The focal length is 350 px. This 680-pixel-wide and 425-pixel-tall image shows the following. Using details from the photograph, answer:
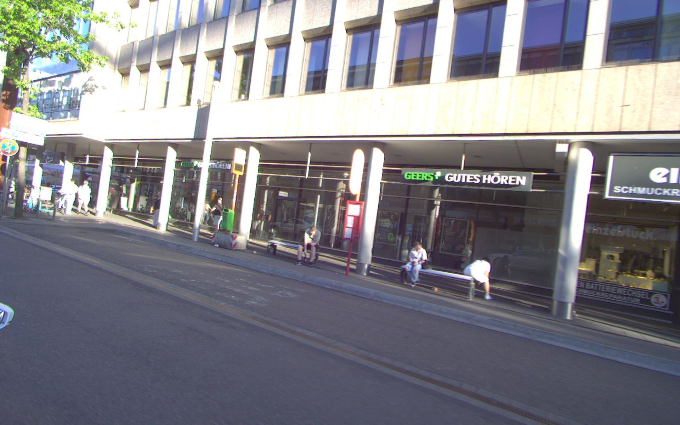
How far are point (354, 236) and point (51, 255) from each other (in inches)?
285

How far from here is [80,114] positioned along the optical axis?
17390 mm

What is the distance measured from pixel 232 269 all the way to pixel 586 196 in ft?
28.0

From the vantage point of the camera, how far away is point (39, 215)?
49.3 feet

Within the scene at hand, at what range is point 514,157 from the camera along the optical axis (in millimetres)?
9970

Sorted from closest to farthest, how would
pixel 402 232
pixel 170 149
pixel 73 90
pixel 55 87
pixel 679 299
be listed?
1. pixel 679 299
2. pixel 402 232
3. pixel 170 149
4. pixel 73 90
5. pixel 55 87

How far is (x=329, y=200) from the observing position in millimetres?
17495

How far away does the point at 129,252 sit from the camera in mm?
9579

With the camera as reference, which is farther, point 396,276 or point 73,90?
point 73,90

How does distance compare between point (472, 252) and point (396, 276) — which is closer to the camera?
point (396, 276)

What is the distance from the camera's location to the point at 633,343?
6.15 m

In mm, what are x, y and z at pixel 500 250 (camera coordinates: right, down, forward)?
(5217, 893, 11448)

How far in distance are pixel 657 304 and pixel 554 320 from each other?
4422 mm

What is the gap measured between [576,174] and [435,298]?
13.5 ft

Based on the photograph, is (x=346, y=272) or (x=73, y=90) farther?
(x=73, y=90)

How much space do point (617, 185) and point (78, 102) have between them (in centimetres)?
2309

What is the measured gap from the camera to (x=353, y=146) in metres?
11.3

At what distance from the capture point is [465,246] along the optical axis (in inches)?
480

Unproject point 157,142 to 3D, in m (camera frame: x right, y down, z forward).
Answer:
(-8.31, -3.46, 15.76)

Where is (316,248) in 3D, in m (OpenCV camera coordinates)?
(-0.76, 0.77, 10.68)

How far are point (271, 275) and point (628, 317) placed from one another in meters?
9.50

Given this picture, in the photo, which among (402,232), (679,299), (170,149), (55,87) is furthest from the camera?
(55,87)

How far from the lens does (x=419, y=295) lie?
26.5ft
